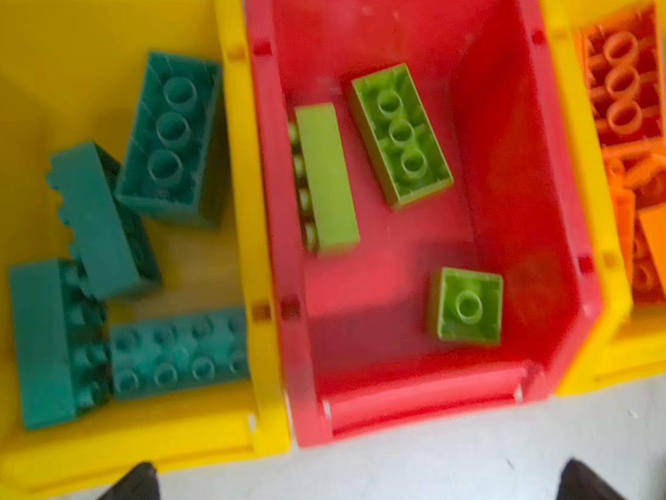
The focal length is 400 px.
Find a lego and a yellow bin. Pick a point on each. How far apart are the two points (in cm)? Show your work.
Lego: at (110, 249), depth ≈ 17.2 cm
Yellow bin: at (5, 58), depth ≈ 16.0 cm
Difference in the image plane ≈ 7.9 cm
Depth difference = 17.2 − 16.0 = 1.2 cm
Distance = √(difference in the image plane² + depth difference²) = √(7.9² + 1.2²) = 8.0 cm
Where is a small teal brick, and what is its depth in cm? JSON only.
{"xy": [62, 349], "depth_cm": 16.5}
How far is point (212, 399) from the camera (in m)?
0.172
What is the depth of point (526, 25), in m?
0.165
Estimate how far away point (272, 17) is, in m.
0.151
